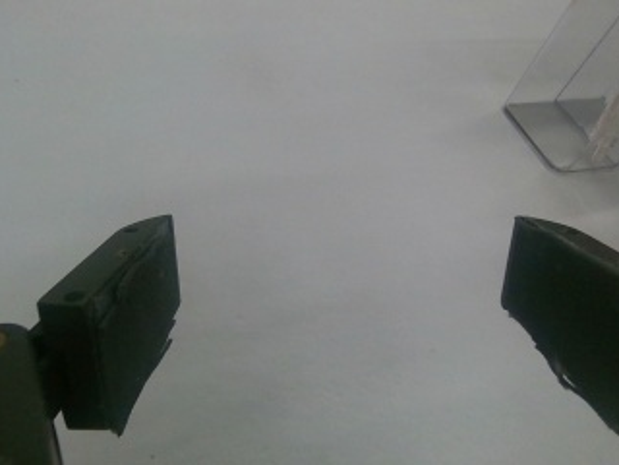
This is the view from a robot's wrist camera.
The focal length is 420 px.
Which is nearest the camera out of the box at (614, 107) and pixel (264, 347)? The closer one is pixel (264, 347).
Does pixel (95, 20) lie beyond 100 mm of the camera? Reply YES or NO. YES
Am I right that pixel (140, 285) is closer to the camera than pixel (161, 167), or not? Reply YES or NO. YES
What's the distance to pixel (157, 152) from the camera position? I'd estimate 193 mm.
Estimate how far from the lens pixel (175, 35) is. About 248 mm from the camera.
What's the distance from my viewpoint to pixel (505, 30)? The depth is 326 mm.
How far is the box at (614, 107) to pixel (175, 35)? ~242 mm
